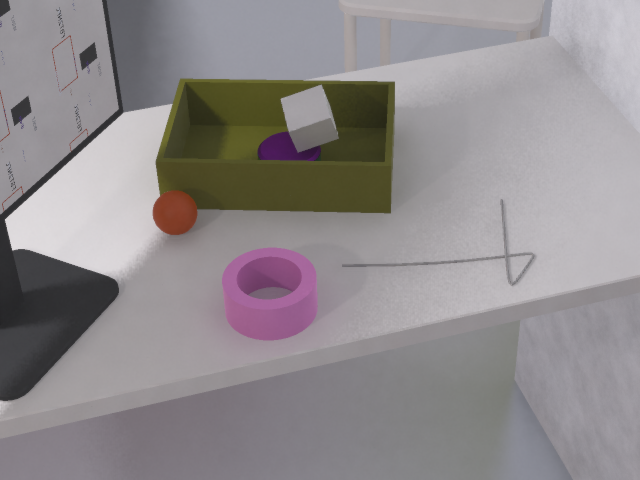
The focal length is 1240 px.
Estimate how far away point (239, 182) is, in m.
1.59
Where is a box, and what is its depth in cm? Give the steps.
Location: (309, 118)
Edges: (300, 92), (318, 145)
Apparent size = √((318 − 300)² + (145 − 92)²) = 56 px
True size ≈ 7.5 cm
Distance from the camera = focal length × true size ÷ apparent size = 1240 × 7.5 ÷ 56 = 166.1 cm
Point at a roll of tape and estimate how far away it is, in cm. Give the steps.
Location: (270, 312)
Edges: (223, 294), (316, 294)
Apparent size = 316 − 223 = 93 px
True size ≈ 10.7 cm
Distance from the camera = focal length × true size ÷ apparent size = 1240 × 10.7 ÷ 93 = 142.7 cm
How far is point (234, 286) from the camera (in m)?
1.43
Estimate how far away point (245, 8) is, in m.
3.65
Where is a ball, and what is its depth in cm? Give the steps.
Location: (174, 212)
Edges: (159, 197), (190, 228)
Apparent size = √((190 − 159)² + (228 − 197)²) = 44 px
True size ≈ 5.5 cm
Distance from the camera = focal length × true size ÷ apparent size = 1240 × 5.5 ÷ 44 = 155.0 cm
